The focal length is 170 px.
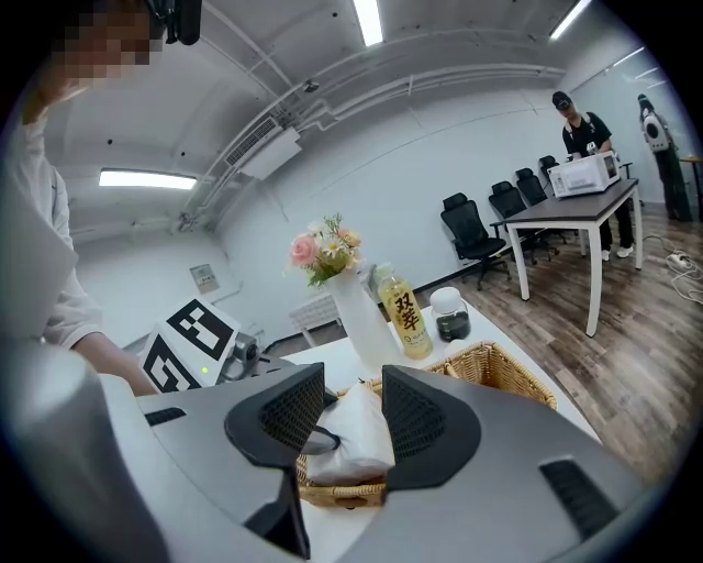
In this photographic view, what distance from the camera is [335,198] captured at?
7.551ft

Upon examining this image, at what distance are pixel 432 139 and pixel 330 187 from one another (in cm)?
166.6

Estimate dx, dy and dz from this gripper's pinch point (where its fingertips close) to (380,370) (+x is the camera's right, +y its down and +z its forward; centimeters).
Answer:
(6.7, 14.0, 22.9)

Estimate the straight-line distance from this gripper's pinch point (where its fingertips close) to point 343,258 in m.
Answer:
0.204

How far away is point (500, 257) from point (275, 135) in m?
3.516

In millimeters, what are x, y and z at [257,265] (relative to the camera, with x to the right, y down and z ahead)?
(-1793, -305, 2865)

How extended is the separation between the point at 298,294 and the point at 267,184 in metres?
1.991

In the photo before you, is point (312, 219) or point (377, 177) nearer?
point (377, 177)

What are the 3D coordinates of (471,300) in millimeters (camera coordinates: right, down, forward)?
(1317, 211, 1609)

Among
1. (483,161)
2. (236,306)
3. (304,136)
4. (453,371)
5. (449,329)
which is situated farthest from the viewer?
(236,306)

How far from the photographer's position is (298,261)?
0.781 ft

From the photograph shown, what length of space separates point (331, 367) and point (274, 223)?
9.125 ft

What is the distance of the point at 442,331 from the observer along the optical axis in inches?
12.61

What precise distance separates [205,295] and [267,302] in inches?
45.26

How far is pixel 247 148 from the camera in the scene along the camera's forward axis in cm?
154.6

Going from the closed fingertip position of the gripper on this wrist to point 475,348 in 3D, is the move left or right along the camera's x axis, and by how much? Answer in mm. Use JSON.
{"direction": "right", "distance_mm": 163}

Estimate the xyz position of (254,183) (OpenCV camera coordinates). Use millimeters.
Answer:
(-1716, -1717, 2391)

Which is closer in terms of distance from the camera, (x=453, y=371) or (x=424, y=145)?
(x=453, y=371)

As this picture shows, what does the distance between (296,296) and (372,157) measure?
2546 millimetres

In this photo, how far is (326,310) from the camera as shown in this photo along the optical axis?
172.1cm

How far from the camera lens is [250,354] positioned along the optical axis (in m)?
0.152

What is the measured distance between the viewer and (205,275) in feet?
8.111

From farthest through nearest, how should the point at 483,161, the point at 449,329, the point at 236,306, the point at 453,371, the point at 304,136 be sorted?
the point at 236,306 > the point at 304,136 > the point at 483,161 > the point at 449,329 > the point at 453,371

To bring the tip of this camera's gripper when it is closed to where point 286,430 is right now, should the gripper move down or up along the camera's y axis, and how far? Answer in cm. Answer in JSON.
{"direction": "down", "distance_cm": 2.0}

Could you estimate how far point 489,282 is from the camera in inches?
67.47

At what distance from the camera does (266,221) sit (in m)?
2.598
